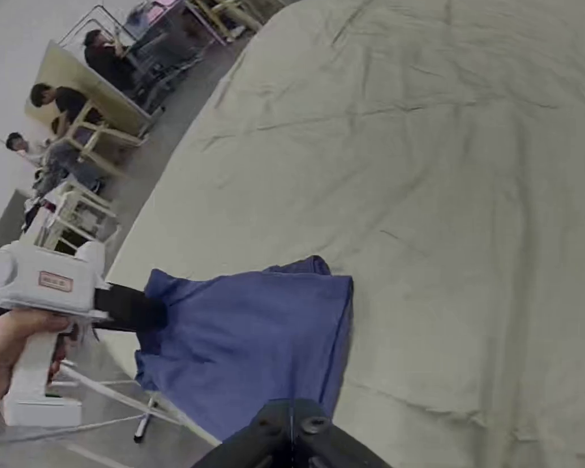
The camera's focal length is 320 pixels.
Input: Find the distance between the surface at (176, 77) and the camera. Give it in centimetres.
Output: approximately 336.0 cm
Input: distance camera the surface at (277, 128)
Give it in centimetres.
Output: approximately 52.4 cm
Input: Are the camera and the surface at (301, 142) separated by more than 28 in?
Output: no
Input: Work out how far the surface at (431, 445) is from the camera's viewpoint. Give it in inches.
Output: approximately 7.6 in
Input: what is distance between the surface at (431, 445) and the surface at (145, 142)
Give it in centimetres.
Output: approximately 322.0 cm
